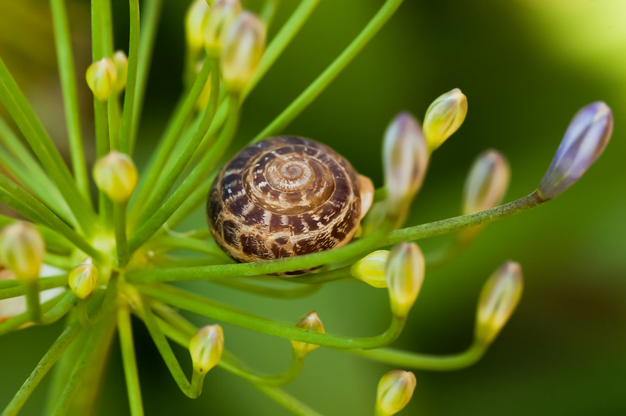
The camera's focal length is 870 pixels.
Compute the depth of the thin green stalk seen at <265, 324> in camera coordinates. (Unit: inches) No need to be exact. 5 inches
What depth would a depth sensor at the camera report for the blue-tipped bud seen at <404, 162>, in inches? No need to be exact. 4 inches
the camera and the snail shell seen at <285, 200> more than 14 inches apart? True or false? false
